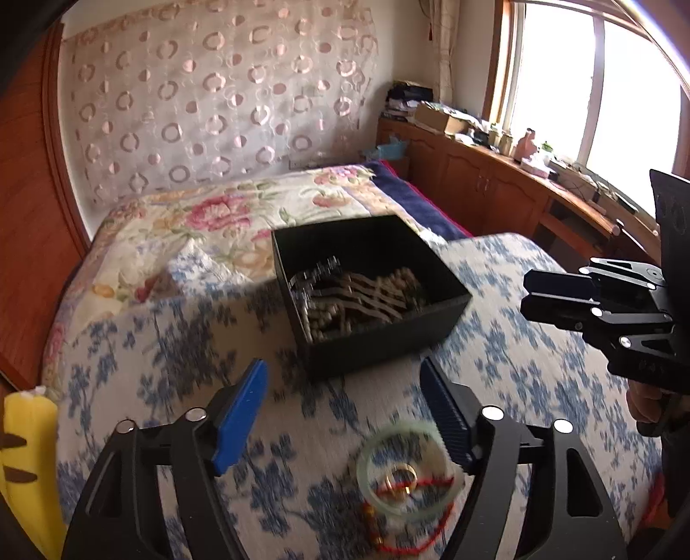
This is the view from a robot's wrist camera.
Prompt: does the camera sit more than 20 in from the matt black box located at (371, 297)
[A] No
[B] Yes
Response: A

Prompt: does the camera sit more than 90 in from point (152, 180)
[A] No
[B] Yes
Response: A

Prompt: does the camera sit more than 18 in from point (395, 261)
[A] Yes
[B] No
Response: B

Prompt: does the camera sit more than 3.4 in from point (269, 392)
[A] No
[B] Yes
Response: B

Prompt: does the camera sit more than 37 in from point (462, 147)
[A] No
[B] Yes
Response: B

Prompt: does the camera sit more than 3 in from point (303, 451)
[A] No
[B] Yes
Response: B

